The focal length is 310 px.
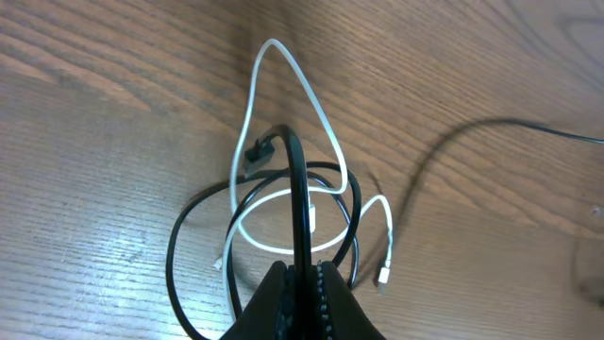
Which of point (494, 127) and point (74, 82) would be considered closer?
point (74, 82)

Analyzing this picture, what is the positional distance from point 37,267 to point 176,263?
0.09 m

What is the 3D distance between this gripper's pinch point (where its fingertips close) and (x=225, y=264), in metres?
0.18

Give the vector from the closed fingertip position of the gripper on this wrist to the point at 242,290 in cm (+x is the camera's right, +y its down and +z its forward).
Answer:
(-5.2, 6.8, 16.5)

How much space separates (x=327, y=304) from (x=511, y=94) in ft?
1.27

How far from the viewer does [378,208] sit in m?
0.30

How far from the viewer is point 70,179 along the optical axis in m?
0.21

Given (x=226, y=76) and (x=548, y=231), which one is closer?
(x=226, y=76)

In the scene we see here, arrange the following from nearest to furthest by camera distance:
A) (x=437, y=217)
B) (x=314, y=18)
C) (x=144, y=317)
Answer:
(x=144, y=317)
(x=314, y=18)
(x=437, y=217)

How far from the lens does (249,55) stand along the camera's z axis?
25.0 cm

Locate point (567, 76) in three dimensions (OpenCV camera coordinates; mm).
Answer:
(332, -118, 383)

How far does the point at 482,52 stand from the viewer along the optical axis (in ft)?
1.09

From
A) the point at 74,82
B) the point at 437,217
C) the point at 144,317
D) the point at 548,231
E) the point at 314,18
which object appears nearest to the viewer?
the point at 74,82

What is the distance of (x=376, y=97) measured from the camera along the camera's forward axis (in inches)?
11.50

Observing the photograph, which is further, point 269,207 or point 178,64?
point 269,207

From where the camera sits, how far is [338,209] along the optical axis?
0.939 ft

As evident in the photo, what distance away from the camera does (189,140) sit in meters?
0.24

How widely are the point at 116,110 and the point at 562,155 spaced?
0.50 meters

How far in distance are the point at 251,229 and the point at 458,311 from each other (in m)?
0.26

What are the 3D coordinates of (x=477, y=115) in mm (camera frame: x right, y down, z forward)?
(190, -61, 337)

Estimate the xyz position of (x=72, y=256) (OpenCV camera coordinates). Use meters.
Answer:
(-0.166, 0.061, 0.217)

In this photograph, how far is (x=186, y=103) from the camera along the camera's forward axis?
0.774ft

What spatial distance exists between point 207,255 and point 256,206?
0.06m

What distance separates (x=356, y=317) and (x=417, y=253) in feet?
0.94

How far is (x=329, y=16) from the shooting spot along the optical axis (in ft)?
0.89

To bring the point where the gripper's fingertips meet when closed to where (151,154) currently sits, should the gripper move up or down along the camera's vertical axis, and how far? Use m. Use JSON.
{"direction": "up", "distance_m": 0.046}

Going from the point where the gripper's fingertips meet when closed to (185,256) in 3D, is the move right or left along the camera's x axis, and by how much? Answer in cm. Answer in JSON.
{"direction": "left", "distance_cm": 9.4}
